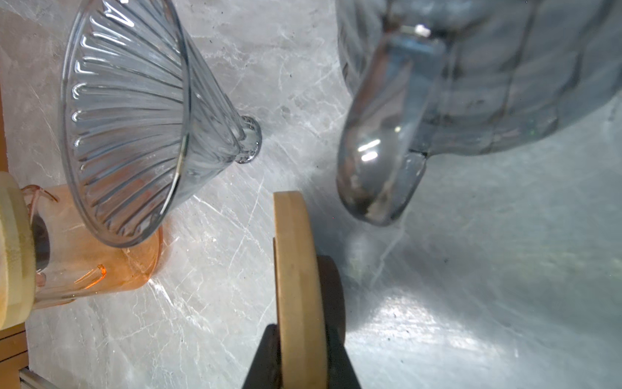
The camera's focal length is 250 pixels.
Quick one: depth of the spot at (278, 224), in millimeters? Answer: About 92 millimeters.
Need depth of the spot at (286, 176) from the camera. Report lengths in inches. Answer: About 6.5 inches.
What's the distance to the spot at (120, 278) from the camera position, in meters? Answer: About 0.210 meters.
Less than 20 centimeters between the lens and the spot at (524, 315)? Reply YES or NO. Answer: YES.
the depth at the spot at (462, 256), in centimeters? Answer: About 12.0 centimeters.
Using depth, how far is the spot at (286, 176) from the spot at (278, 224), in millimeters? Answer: About 76 millimeters.
